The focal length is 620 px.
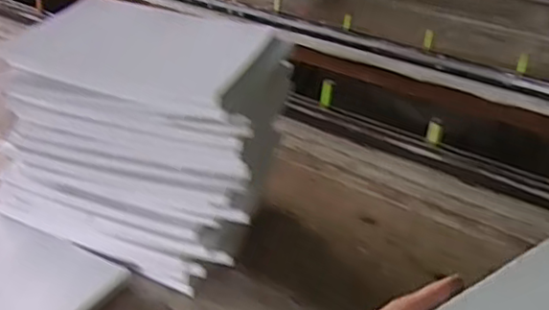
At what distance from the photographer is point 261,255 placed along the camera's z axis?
78.9 cm

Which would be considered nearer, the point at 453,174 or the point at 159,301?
the point at 159,301

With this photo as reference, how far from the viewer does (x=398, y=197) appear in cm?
92.0

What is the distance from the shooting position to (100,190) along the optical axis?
0.699 meters

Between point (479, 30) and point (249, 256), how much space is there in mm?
1069

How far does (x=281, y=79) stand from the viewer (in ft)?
2.508

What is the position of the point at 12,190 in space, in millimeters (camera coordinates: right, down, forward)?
(-320, 43, 738)

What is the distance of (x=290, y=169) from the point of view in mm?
935

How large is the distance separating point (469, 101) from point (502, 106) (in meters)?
0.073

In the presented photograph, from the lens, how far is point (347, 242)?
0.828 meters

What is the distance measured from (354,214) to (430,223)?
0.100 meters

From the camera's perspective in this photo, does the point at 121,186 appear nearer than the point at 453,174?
Yes

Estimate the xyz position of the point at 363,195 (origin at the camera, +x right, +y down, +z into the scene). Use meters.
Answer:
(0.124, 0.055, 0.912)

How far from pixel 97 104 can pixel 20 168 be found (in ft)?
0.485

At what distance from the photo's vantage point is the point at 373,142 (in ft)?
3.466

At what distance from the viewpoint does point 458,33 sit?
1.567m

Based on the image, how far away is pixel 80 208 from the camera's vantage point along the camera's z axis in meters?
0.719

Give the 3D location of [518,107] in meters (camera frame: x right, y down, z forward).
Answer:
(0.457, -0.093, 1.218)

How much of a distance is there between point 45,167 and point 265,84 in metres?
0.269

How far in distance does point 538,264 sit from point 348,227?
1.625 ft
